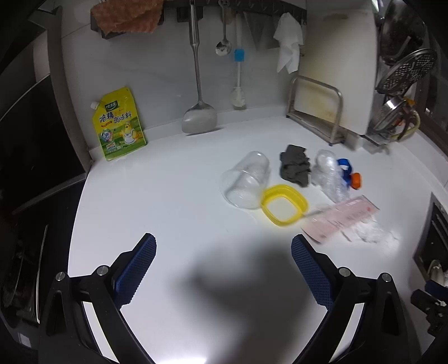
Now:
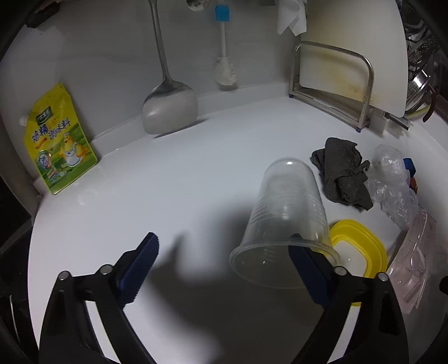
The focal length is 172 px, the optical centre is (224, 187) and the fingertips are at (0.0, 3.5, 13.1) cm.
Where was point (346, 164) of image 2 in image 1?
[293, 158]
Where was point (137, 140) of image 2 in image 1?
[175, 135]
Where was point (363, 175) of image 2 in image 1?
[306, 166]
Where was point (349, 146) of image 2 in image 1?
[300, 149]
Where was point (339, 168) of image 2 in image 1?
[287, 160]
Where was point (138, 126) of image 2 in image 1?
[177, 126]
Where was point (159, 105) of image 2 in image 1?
[193, 115]
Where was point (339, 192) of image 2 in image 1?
[287, 174]
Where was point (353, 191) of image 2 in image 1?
[293, 172]
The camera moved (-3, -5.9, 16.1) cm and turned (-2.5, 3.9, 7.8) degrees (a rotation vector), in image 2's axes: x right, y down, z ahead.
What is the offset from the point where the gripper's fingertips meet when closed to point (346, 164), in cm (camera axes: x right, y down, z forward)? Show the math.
Same point in image 1: (293, 158)
Lens distortion: too large to triangulate
Depth by eye ≈ 14.9 cm
Right of the camera ≈ 13.1 cm
Down from the camera ≈ -2.4 cm
Offset = (right, down, depth) − fingertips = (13.1, -2.4, 14.9) − (0.0, 3.5, 13.1) = (13.1, -5.9, 1.8) cm
Between the fingers? no
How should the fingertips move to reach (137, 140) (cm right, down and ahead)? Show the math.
Same point in image 1: (175, 135)
Lens distortion: too large to triangulate
Depth by eye ≈ 28.7 cm
Right of the camera ≈ -16.3 cm
Down from the camera ≈ -8.9 cm
Offset = (right, down, depth) − fingertips = (-16.3, -8.9, 28.7) − (0.0, 3.5, 13.1) = (-16.3, -12.4, 15.6) cm
Between the fingers? no
